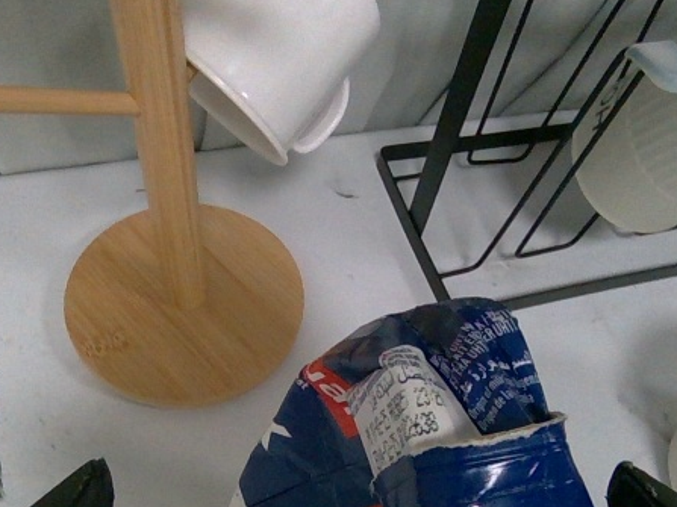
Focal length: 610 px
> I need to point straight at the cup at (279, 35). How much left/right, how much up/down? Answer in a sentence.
The offset is 0.5 inches left and 2.2 inches up.
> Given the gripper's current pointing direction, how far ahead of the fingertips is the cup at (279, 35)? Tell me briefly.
Approx. 6.4 inches.
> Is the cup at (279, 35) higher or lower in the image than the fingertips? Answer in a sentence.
The cup at (279, 35) is higher in the image.
